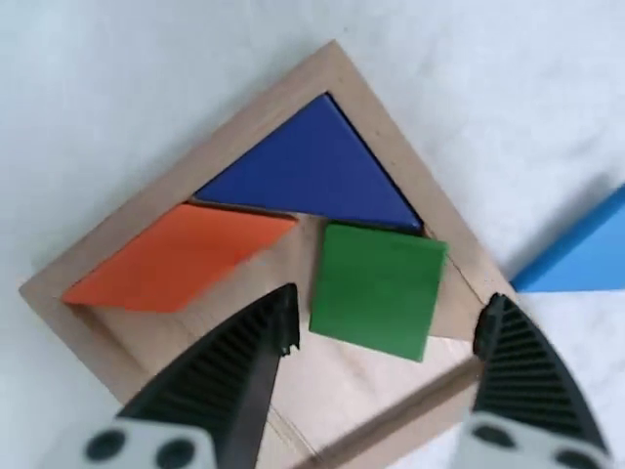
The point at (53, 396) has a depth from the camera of 154 mm.
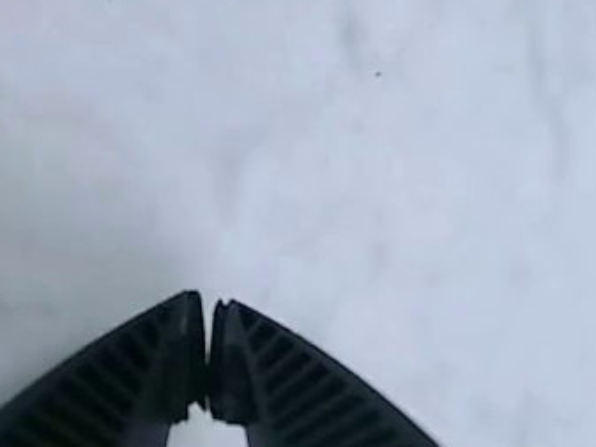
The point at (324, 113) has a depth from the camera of 151 mm.
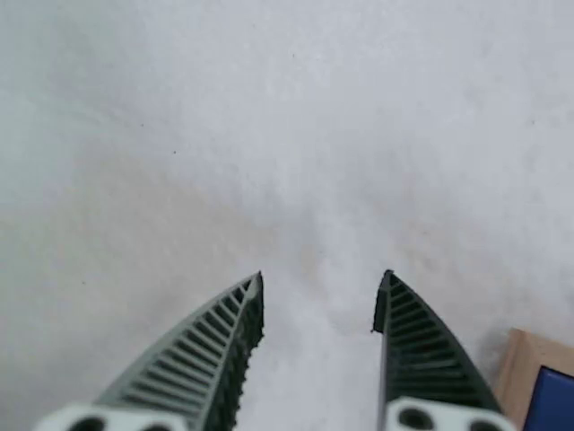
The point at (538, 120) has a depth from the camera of 154 mm.
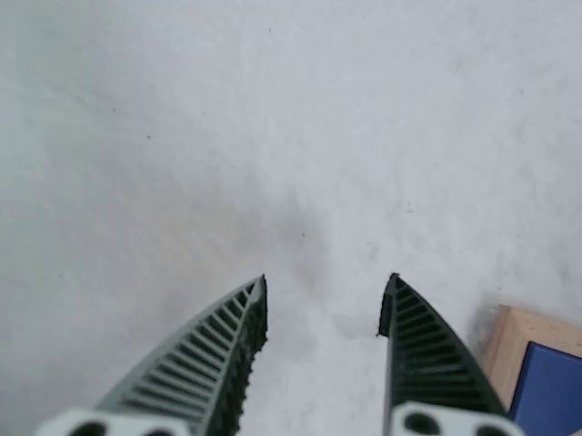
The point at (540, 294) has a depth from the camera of 147 mm.
